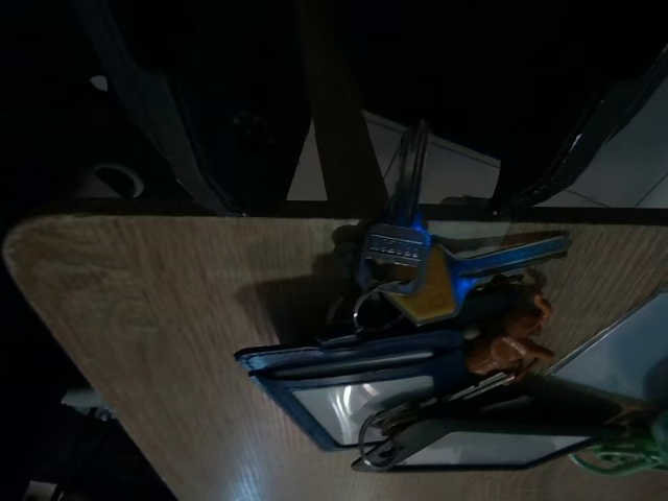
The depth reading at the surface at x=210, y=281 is 137 millimeters.
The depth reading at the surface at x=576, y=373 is 169 millimeters.
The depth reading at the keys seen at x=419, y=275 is 114 millimeters.
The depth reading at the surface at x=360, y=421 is 165 millimeters.
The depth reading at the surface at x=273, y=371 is 145 millimeters.
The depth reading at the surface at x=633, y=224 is 117 millimeters.
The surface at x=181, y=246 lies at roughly 126 millimeters from the camera.
